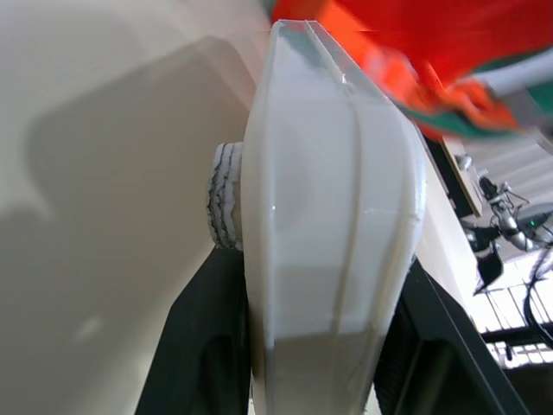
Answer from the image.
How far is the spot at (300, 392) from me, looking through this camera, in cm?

About 6.9 cm

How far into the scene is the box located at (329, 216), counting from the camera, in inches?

About 2.2 in

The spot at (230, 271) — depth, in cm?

About 7.1 cm

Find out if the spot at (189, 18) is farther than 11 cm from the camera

Yes

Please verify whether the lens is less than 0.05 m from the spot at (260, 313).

No

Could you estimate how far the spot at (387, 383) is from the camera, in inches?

About 2.7 in

